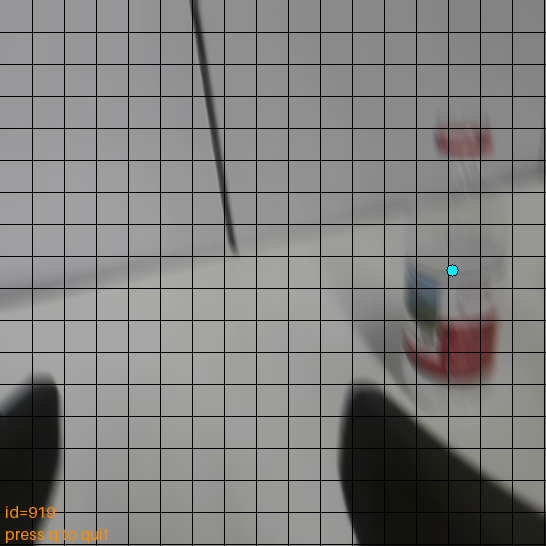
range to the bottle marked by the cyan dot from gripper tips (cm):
28.7
